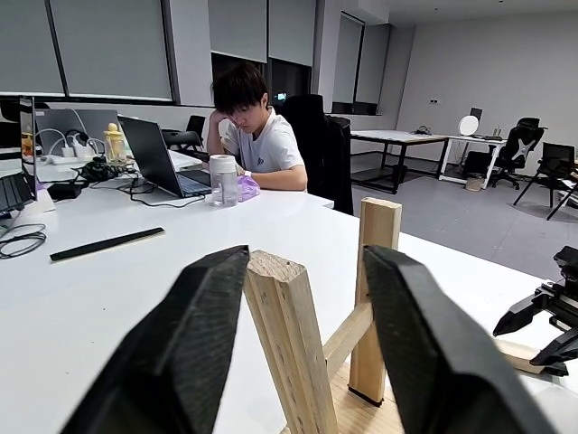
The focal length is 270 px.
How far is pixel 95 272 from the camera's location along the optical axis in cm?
53.0

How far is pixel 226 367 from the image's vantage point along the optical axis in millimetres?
76

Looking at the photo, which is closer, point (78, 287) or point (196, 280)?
point (196, 280)

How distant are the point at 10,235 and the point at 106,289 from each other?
371mm

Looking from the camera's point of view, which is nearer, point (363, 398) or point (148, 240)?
point (363, 398)

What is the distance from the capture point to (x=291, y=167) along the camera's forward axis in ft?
3.381

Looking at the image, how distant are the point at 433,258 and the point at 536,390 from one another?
32.2cm

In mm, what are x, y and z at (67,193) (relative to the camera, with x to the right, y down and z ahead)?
(-724, -130, 863)

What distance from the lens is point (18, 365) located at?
1.090ft

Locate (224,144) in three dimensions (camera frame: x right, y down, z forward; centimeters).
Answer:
(-33.5, -41.5, 126.3)

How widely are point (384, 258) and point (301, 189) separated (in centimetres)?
100.3

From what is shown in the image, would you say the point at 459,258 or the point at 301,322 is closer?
the point at 301,322

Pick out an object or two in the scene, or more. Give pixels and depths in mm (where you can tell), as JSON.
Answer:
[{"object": "laptop", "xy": [163, 163]}, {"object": "bottle", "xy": [223, 179], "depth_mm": 828}]

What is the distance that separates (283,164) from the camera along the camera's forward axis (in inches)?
40.91

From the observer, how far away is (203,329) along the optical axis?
2.56 inches

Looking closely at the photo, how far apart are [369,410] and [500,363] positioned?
28.5 cm

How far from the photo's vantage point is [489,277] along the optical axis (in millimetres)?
566

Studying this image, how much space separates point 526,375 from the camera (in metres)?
0.348
